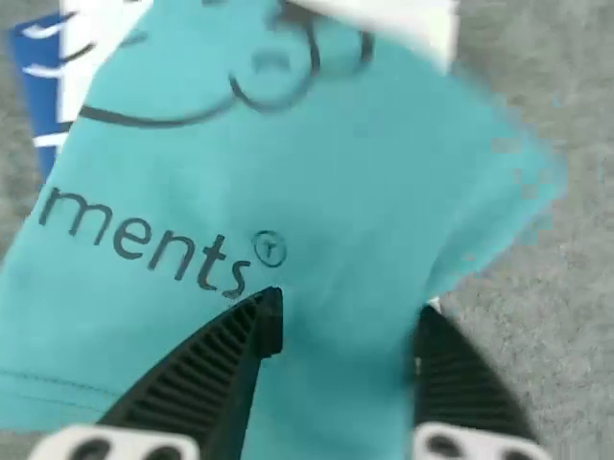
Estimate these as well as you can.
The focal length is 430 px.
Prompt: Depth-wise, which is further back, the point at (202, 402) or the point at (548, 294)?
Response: The point at (548, 294) is deeper.

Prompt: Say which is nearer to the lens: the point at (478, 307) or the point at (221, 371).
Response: The nearer one is the point at (221, 371).

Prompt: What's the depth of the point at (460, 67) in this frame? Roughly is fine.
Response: About 0.22 meters from the camera.

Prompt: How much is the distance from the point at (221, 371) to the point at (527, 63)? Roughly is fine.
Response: The distance is about 0.22 meters.

